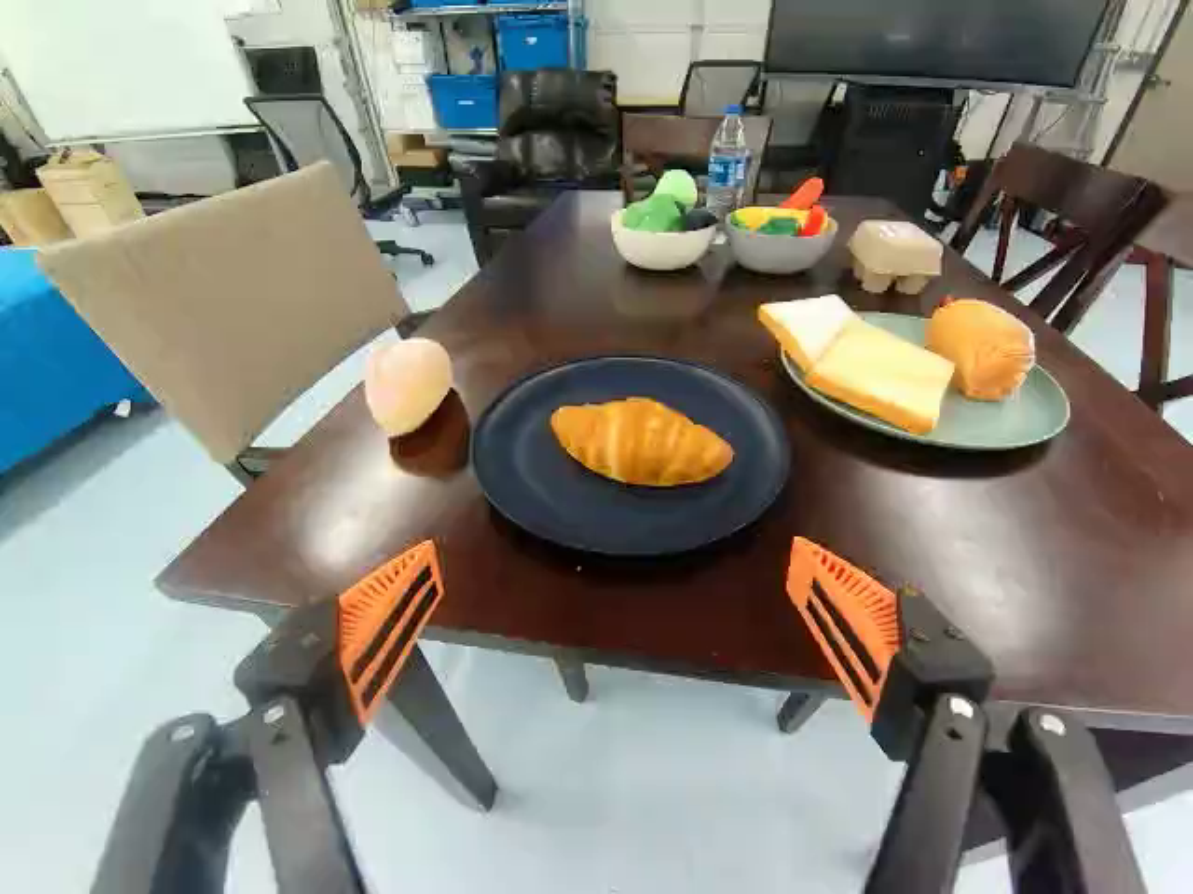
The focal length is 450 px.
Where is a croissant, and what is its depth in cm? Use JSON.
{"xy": [645, 446], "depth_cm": 31.9}
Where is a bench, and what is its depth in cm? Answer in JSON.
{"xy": [308, 516], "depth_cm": 31.9}
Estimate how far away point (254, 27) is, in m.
3.102
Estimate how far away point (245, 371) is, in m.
0.570
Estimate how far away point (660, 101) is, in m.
3.301
